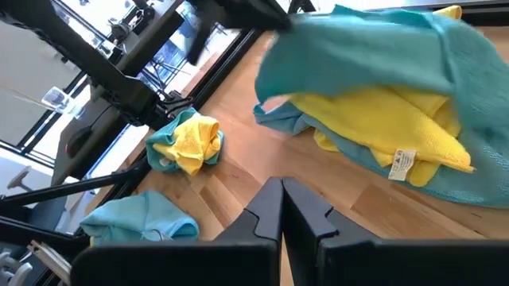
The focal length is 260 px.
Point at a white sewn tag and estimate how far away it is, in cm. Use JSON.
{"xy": [406, 155], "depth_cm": 24.9}
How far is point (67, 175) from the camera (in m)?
0.868
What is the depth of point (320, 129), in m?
0.336
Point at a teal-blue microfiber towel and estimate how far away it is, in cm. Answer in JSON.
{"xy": [138, 218], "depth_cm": 47.2}
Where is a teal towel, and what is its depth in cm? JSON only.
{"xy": [161, 137], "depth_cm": 52.5}
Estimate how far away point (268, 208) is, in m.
0.076
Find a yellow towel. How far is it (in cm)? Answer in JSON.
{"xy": [196, 146], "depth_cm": 48.0}
